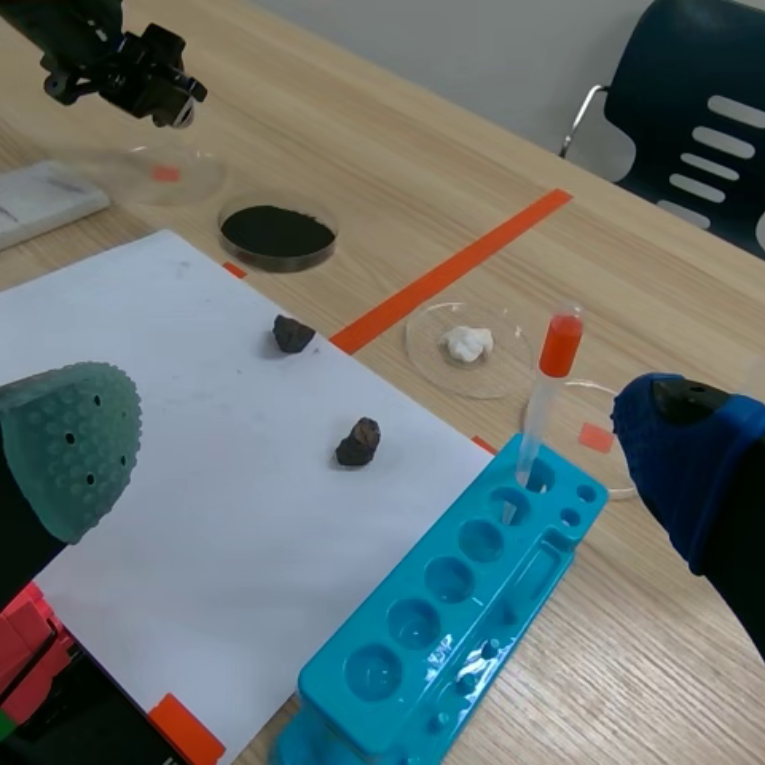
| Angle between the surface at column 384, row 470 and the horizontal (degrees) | 2 |
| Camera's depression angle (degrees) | 48 |
